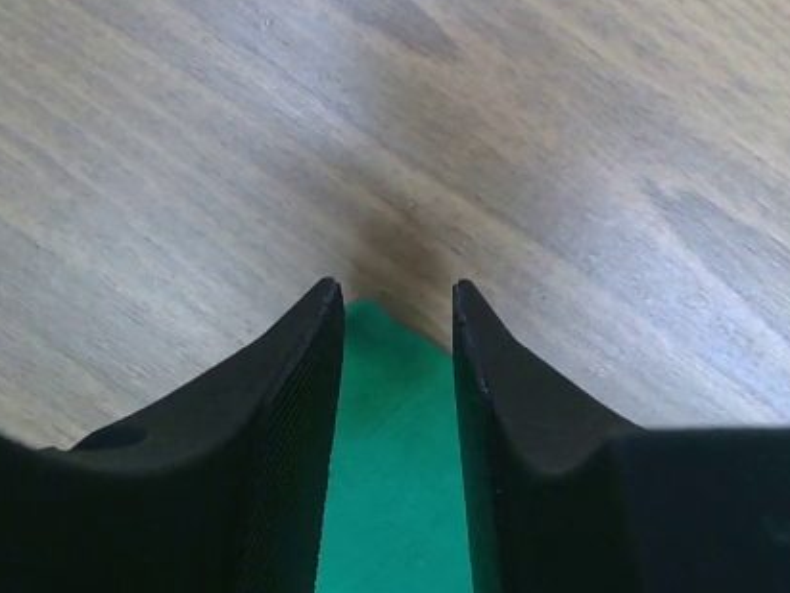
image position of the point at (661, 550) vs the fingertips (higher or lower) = Lower.
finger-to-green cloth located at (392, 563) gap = 70 millimetres.
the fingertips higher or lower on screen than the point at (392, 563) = Higher.
